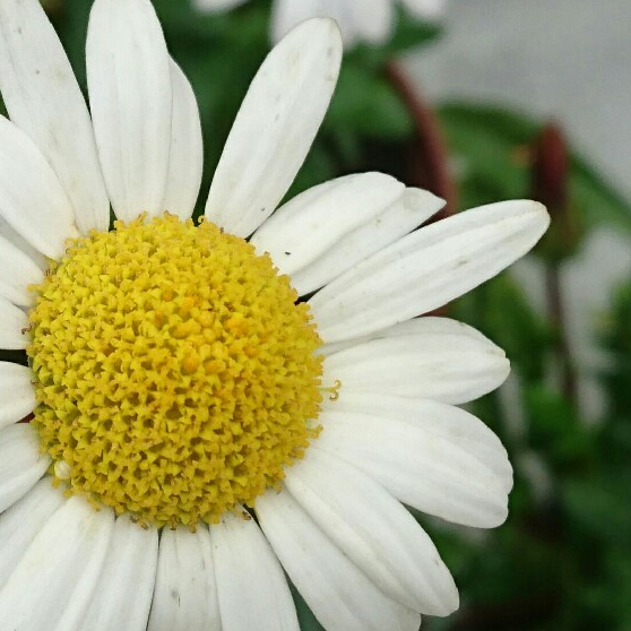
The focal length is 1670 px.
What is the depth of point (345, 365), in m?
0.100
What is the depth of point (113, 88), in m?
0.095
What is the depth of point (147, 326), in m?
0.094
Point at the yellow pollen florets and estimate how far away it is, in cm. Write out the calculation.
Location: (171, 371)
Edge pixels: (112, 233), (232, 509)
Apparent span = √((232 − 112)² + (509 − 233)²) = 301 px
Real span ≈ 1.7 cm
Depth = focal length × real span / apparent span = 1670 × 1.7 / 301 = 9.4 cm
